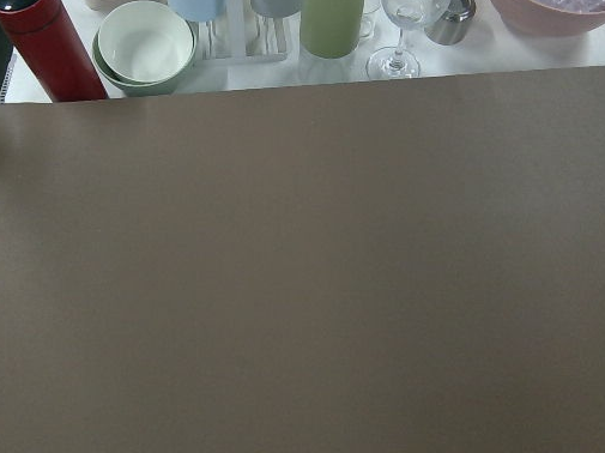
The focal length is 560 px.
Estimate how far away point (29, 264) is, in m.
0.535
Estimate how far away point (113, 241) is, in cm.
54.2
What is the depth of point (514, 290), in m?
0.504
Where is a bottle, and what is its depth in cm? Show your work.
Position in the image: (23, 0)
Opposite edges: (19, 51), (72, 24)
Apparent size = √((72 − 19)² + (51 − 24)²) = 59 px
Real size ≈ 6.0 cm
Distance from the camera = focal length × real size / apparent size = 560 × 6.0 / 59 = 56.9 cm
